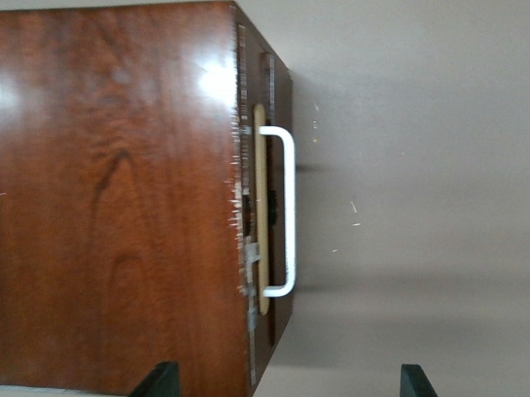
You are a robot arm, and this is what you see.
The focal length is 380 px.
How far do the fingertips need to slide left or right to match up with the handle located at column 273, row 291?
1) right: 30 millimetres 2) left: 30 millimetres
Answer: 2
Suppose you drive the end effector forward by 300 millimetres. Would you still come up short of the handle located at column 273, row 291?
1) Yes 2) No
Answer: 2
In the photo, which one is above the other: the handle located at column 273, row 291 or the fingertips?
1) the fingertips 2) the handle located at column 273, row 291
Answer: 2
